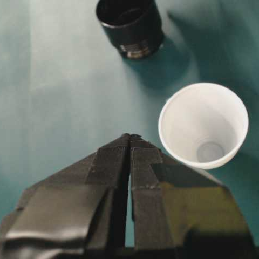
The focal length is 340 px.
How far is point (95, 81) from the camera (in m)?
0.437
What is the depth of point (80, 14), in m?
0.496
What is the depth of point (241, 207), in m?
0.324
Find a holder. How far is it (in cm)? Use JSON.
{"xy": [130, 25], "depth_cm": 36.1}
